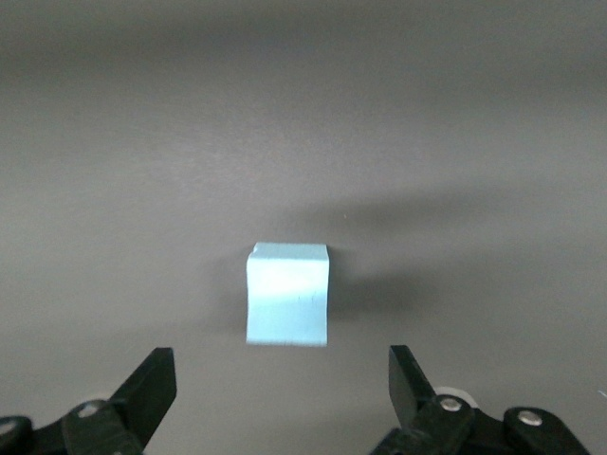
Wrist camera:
Question: Report the depth value at the blue block seen at (287, 274). (Unit: mm)
Answer: 254 mm

Question: Give me the longest visible dimension of the blue block seen at (287, 274). (Unit: mm)
Answer: 77 mm

Question: To grasp the blue block seen at (287, 274), what opening width is needed in mm?
Answer: 55 mm

